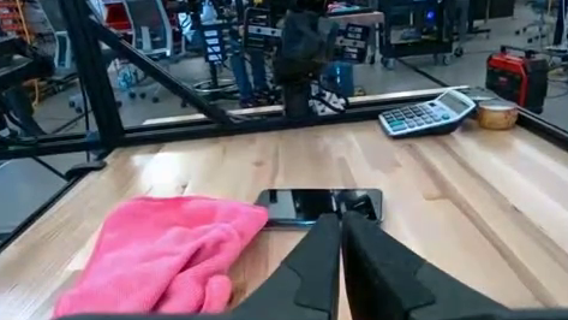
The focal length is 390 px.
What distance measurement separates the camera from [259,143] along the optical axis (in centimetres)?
71.1

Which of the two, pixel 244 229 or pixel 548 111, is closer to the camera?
pixel 244 229

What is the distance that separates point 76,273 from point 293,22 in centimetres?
39.9

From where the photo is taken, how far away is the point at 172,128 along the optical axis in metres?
0.825

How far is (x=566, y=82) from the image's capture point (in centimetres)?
364.0

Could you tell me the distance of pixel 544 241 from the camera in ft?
1.158

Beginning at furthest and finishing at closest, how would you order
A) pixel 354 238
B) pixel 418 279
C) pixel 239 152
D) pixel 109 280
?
pixel 239 152 → pixel 109 280 → pixel 354 238 → pixel 418 279

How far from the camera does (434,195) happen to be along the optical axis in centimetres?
46.3

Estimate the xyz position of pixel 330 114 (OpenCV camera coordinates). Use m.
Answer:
(0.094, -0.089, 0.769)

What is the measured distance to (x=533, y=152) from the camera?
0.532 metres

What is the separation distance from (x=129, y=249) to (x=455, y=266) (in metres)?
0.305

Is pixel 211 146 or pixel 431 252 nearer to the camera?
pixel 431 252

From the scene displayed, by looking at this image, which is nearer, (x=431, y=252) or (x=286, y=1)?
(x=431, y=252)

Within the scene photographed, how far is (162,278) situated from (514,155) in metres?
0.487

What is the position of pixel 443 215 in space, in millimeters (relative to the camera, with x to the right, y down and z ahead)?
(177, 62, 418)

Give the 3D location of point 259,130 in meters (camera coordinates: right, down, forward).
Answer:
(-0.046, -0.058, 0.777)

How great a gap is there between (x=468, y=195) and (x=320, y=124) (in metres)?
0.368

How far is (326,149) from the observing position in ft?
2.124

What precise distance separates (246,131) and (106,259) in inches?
17.62

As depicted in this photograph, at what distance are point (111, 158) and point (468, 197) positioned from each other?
0.615 m

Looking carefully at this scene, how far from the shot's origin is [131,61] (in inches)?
28.86

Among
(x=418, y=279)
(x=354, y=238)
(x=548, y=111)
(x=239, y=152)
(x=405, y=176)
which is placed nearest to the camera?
(x=418, y=279)

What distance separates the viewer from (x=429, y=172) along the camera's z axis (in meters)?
0.520
